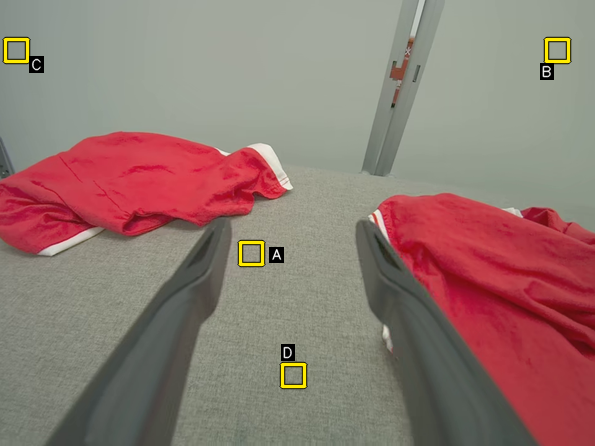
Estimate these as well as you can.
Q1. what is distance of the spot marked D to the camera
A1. 19.0 cm

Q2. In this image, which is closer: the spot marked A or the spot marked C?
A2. the spot marked A

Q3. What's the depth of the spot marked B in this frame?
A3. 60.8 cm

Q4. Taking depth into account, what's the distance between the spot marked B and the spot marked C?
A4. 116.5 cm

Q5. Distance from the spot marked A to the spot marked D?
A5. 11.0 cm

